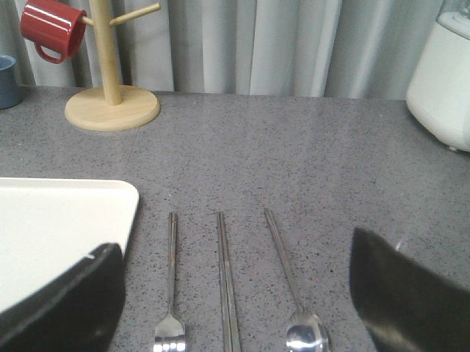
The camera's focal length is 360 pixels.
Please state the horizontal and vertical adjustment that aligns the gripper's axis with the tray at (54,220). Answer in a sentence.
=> It's 0.197m left and 0.121m down.
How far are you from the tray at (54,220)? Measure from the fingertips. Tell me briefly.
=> About 0.340m straight-line.
